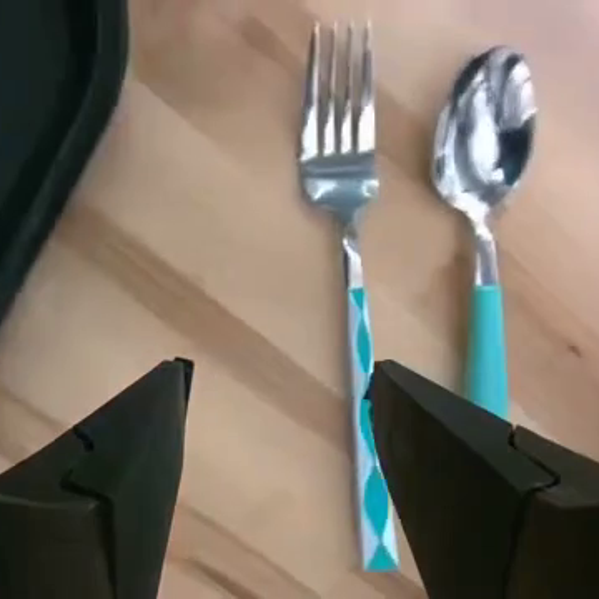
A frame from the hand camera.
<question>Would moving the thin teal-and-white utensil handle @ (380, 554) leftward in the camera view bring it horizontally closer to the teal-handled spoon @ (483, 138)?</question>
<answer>No</answer>
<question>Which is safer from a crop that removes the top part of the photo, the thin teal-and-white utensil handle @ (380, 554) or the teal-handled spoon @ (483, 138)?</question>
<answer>The thin teal-and-white utensil handle</answer>
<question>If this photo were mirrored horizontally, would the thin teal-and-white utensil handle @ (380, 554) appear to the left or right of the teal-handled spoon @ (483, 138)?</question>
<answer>Right</answer>
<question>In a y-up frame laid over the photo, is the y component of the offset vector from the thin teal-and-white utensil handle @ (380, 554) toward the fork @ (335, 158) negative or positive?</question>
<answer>Positive</answer>
